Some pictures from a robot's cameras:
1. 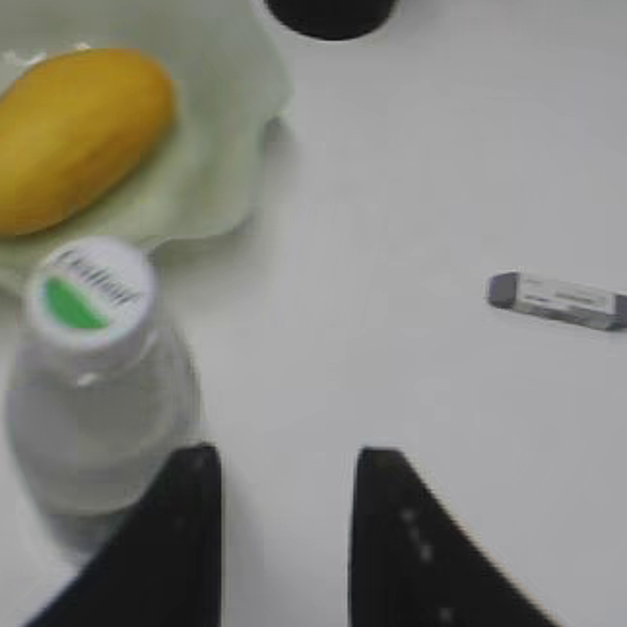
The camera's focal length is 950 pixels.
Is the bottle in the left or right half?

left

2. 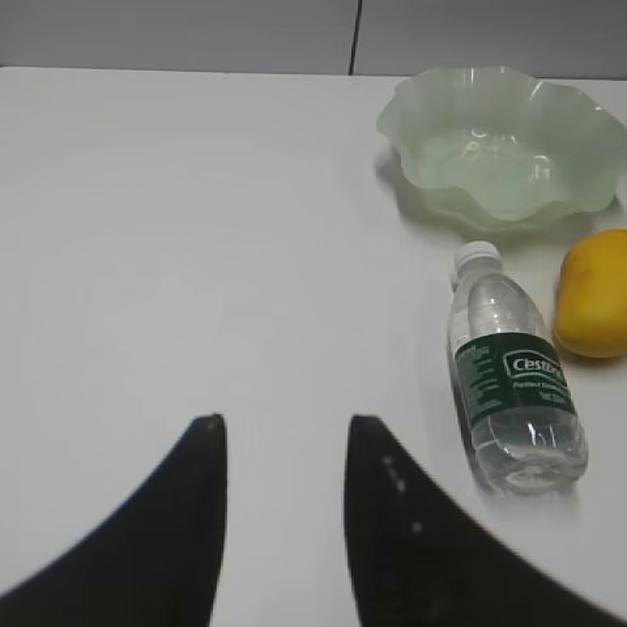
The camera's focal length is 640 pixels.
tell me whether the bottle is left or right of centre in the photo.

right

